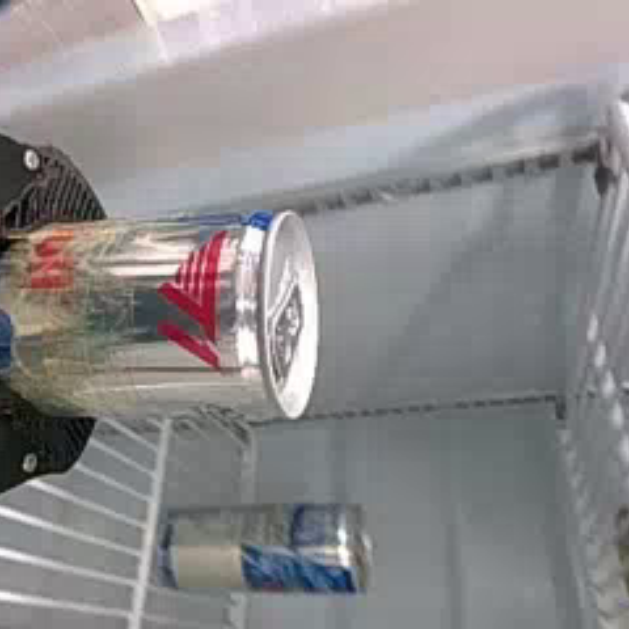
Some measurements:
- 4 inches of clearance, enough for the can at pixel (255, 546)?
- Yes
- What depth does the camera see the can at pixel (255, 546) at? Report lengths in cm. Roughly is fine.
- About 34 centimetres.
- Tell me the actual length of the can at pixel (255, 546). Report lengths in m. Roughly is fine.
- Roughly 0.13 metres at its longest.
